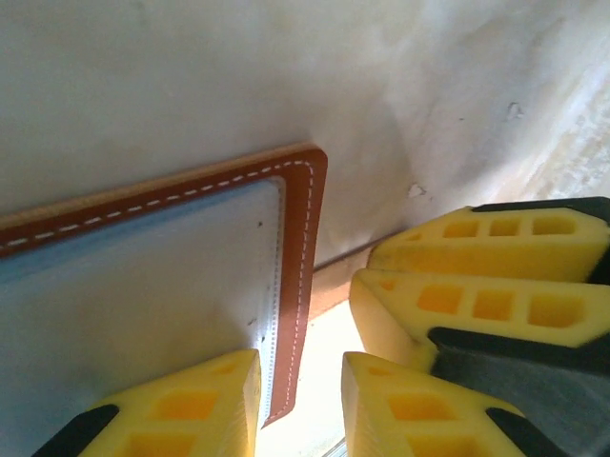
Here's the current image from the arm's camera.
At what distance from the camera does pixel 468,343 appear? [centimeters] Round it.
approximately 7 cm

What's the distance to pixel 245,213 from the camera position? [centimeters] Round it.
approximately 7 cm

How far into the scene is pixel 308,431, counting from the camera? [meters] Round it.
approximately 0.19 m

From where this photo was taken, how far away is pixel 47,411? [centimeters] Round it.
approximately 7 cm

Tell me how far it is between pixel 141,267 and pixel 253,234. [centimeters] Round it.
approximately 2 cm

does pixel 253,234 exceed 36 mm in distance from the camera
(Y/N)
Y

